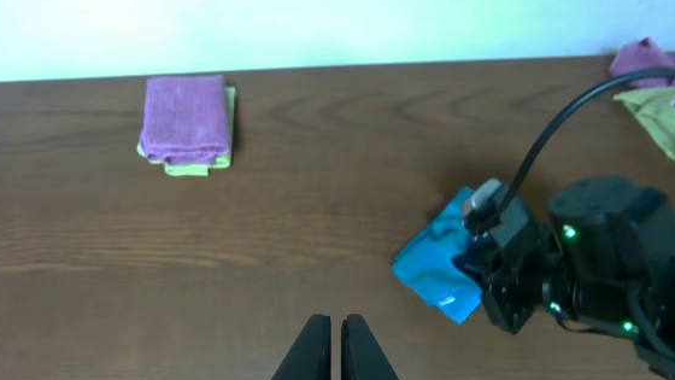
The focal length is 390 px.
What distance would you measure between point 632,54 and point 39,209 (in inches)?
37.17

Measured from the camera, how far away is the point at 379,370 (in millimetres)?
65

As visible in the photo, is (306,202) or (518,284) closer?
(518,284)

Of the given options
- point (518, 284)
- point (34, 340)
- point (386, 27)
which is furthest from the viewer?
point (386, 27)

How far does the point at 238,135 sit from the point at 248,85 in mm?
107

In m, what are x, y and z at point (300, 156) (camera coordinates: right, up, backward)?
(-0.056, 0.051, -0.601)

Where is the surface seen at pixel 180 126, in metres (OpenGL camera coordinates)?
(-0.220, 0.089, -0.546)

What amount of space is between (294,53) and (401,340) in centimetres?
51.2

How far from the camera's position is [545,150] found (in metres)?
0.595

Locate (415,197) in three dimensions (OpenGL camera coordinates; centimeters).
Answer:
(11.1, -1.1, -56.2)

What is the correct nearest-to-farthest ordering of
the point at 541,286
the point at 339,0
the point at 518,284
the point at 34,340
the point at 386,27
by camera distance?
the point at 541,286, the point at 518,284, the point at 34,340, the point at 339,0, the point at 386,27

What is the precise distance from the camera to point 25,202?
57.3cm

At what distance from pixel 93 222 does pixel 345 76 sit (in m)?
0.453

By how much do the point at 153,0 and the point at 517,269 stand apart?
2.116ft

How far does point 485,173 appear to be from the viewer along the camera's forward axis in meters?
0.579

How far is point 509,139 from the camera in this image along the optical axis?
60.6 cm

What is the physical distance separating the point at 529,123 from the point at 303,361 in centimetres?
64.6

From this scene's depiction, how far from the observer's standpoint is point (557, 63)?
0.679 metres

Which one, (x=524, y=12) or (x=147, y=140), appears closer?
(x=147, y=140)

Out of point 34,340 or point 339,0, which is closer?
point 34,340

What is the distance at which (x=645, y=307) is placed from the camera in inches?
10.18

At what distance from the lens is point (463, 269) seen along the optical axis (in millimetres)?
430

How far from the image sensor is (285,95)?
65.8cm
